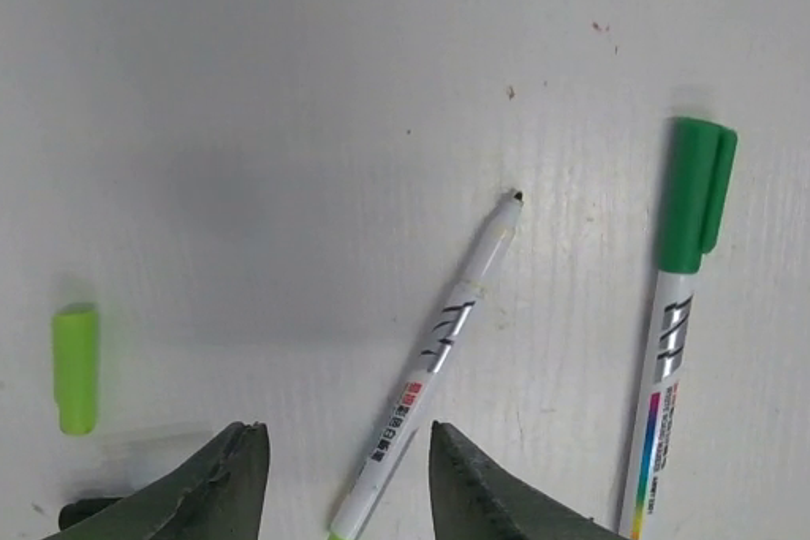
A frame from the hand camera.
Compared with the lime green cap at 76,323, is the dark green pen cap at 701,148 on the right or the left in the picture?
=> Right
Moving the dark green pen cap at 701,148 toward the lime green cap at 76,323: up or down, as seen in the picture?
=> Down
